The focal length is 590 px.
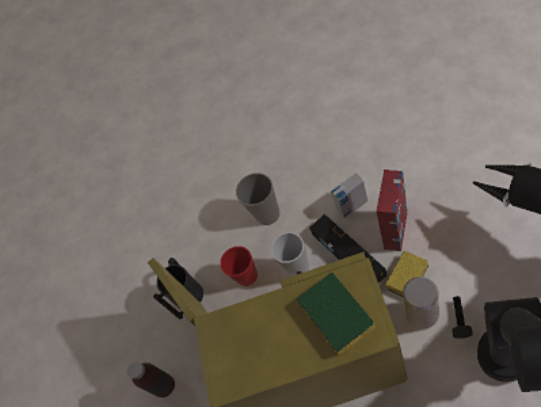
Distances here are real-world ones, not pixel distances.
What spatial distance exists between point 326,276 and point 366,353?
151 mm

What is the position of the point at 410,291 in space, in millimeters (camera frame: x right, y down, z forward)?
(259, 162, 1071)

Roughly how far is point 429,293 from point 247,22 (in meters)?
1.015

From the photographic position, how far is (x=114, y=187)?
60.44 inches

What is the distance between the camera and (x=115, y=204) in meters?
1.508

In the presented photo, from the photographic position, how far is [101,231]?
147.8 centimetres

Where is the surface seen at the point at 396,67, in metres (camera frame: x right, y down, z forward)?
(0.324, -0.351, 1.502)

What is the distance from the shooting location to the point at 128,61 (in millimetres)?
1758

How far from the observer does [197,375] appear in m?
1.229

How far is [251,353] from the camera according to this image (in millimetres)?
962

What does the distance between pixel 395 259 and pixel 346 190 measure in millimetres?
182

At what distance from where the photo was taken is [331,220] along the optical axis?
4.214 ft

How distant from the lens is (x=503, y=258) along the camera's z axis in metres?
1.178

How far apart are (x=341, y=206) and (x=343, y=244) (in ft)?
0.282

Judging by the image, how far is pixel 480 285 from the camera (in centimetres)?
116.3

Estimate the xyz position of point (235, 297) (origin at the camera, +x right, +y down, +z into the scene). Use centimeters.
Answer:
(-7.6, 20.6, 129.5)

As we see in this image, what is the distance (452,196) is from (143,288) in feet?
2.382
